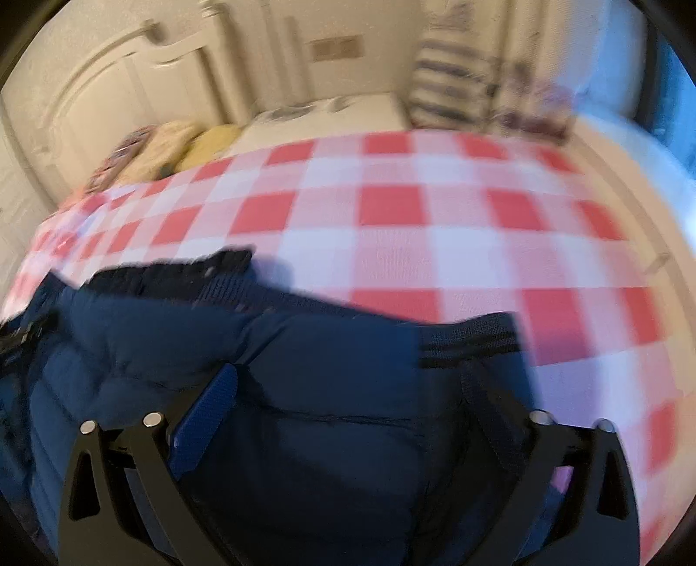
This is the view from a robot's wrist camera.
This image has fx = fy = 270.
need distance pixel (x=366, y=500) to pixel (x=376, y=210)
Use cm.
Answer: 19.4
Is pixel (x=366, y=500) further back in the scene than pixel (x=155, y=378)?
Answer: nope
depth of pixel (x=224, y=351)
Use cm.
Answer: 11.1
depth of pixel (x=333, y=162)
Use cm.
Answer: 25.7
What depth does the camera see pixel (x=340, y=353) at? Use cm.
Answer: 11.0
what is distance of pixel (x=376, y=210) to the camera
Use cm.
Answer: 20.8
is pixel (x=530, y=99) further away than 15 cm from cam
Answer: yep
